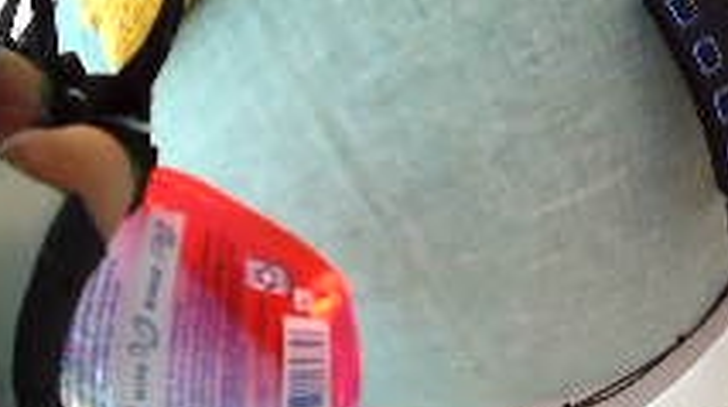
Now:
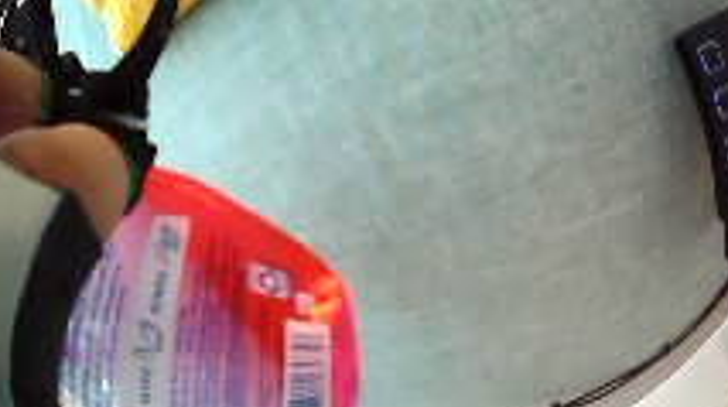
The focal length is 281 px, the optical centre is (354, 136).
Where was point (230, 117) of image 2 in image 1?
[211, 120]
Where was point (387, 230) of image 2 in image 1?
[358, 219]
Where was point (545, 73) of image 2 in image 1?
[494, 47]
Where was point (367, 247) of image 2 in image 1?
[341, 237]
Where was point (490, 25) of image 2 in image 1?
[432, 6]
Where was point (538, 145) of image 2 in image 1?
[497, 122]
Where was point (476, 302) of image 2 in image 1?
[457, 292]
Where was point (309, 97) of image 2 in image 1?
[274, 94]
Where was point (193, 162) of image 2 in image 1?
[184, 161]
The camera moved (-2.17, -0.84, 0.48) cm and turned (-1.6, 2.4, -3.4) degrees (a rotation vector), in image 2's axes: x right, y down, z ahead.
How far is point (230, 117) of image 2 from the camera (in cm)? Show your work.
Same point in image 1: (211, 120)
Lens distortion: too large to triangulate
Depth by eye ≈ 13.9 cm
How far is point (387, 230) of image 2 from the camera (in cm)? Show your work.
Same point in image 1: (358, 219)
Lens distortion: small
With the camera's turn undone = (358, 219) rotated by (1.6, -2.4, 3.4) degrees = (342, 210)
Shift in x = 342 - 387 = -45 px
Pixels from centre = 342 - 354 = -12 px
Depth = (focal length * move right - pixels from centre * move ahead) / shift = (281 * (-2.17) - (-12) * 0.48) / (-45) = (-609.77 - (-5.76)) / (-45) = -604.01 / (-45) = 13.4 cm
